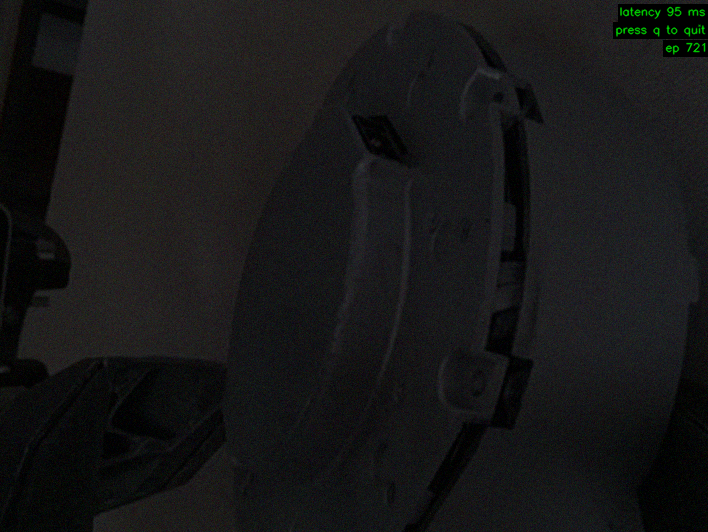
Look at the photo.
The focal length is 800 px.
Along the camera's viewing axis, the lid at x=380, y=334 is 3.6 inches out.
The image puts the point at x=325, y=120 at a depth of 4.6 inches.
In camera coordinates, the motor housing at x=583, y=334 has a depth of 3.3 inches.
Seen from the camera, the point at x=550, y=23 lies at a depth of 6.0 inches.
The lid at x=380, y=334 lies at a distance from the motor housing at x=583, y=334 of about 0.9 inches.
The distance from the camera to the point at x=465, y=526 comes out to 3.3 inches.
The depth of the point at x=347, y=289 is 3.7 inches.
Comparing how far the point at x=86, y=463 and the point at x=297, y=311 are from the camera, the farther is the point at x=297, y=311.
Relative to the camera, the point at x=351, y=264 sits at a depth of 3.7 inches.
